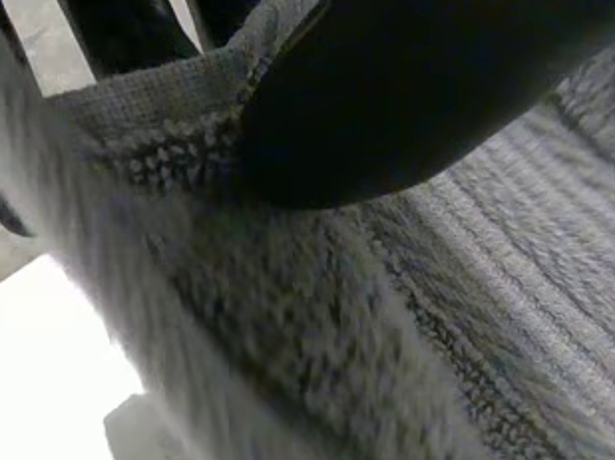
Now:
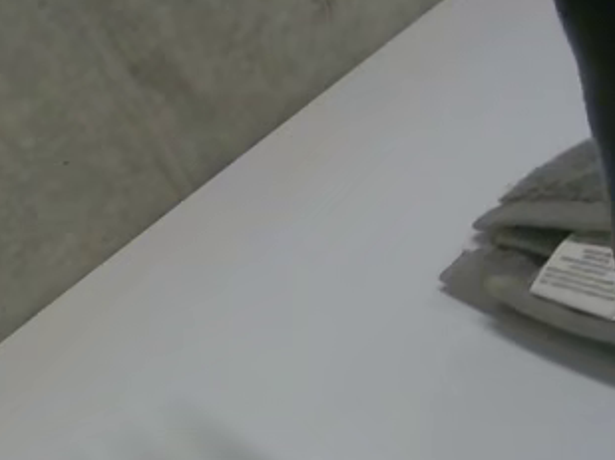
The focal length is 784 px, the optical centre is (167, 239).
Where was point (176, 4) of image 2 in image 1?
out of view
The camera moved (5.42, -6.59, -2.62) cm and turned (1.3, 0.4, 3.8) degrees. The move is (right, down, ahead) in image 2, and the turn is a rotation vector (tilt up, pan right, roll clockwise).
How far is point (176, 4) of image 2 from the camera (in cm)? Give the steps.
Match in image 1: out of view, so can't triangulate
Depth by eye: about 66.9 cm
